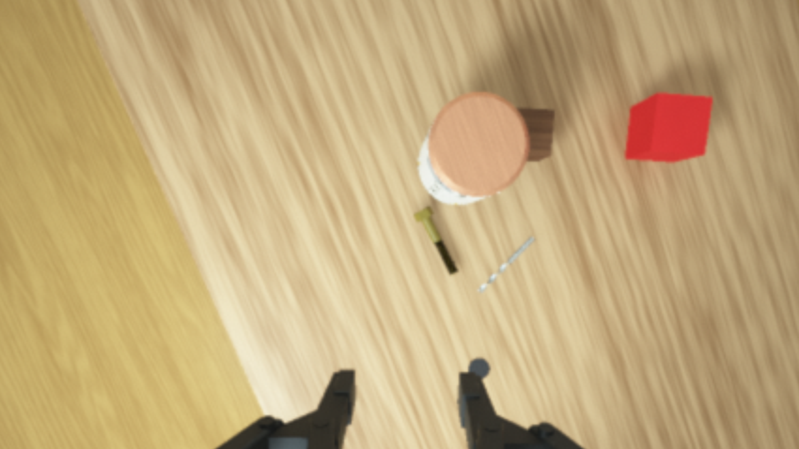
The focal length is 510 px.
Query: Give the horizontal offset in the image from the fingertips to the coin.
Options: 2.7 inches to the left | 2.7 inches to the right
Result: 2.7 inches to the right
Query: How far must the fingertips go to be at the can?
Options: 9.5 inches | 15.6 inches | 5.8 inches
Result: 9.5 inches
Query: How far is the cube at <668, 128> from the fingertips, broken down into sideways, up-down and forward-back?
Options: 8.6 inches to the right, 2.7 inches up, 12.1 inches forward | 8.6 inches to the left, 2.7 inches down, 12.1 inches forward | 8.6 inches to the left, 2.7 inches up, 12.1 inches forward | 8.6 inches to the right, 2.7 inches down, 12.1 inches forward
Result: 8.6 inches to the right, 2.7 inches up, 12.1 inches forward
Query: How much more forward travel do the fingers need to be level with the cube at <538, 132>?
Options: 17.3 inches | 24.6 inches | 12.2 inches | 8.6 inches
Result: 12.2 inches
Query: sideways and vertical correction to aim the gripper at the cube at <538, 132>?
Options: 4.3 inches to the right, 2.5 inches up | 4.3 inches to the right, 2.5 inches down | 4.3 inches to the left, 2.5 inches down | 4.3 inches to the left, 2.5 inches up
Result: 4.3 inches to the right, 2.5 inches up
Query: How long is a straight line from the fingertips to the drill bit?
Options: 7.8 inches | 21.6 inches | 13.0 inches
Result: 13.0 inches
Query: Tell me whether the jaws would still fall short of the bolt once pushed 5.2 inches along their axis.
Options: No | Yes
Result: Yes
